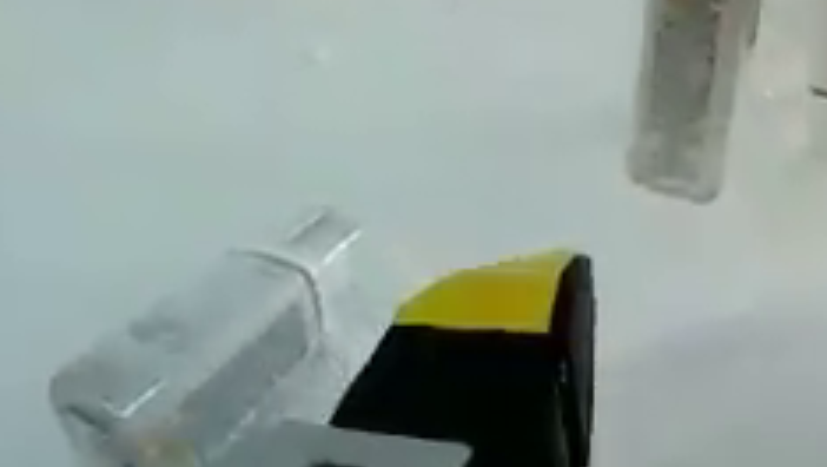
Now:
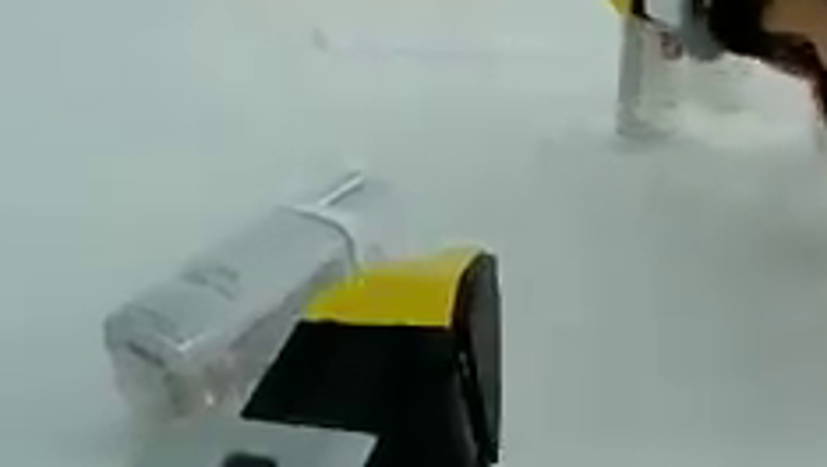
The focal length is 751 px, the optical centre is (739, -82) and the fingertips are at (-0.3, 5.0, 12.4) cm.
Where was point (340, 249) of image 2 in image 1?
[300, 292]
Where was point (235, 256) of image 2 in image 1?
[184, 307]
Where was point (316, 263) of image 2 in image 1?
[272, 311]
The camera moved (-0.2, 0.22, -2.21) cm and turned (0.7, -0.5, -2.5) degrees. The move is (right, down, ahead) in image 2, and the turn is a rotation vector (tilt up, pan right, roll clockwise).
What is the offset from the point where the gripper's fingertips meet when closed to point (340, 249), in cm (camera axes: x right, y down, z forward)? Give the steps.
Same point in image 1: (300, 292)
Lens distortion: too large to triangulate
Depth ≈ 17.3 cm
Right of the camera ≈ -11.1 cm
Down from the camera ≈ 9.2 cm
From the fingertips = (right, down, depth) − fingertips = (-11.1, 9.2, 17.3) − (-0.3, 5.0, 12.4) = (-10.8, 4.2, 4.9) cm
Is that point where the fingertips would close? no
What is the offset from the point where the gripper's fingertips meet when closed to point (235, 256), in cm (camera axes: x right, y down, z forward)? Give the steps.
Same point in image 1: (184, 307)
Lens distortion: too large to triangulate
Depth ≈ 14.4 cm
Right of the camera ≈ -12.8 cm
Down from the camera ≈ 8.6 cm
From the fingertips = (right, down, depth) − fingertips = (-12.8, 8.6, 14.4) − (-0.3, 5.0, 12.4) = (-12.5, 3.6, 2.0) cm
Is that point where the fingertips would close? no
